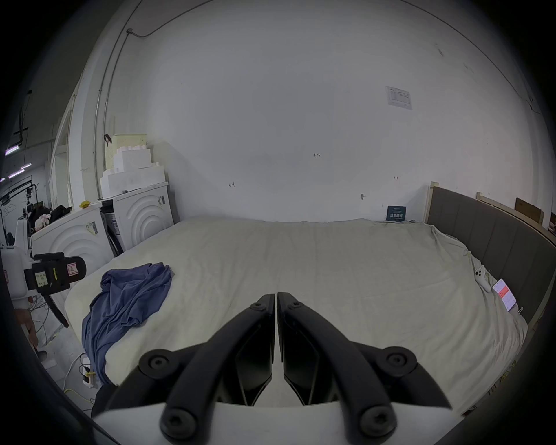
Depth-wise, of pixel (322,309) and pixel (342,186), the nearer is pixel (322,309).
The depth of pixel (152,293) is 43.5 cm.
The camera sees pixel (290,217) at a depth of 123.5 cm.
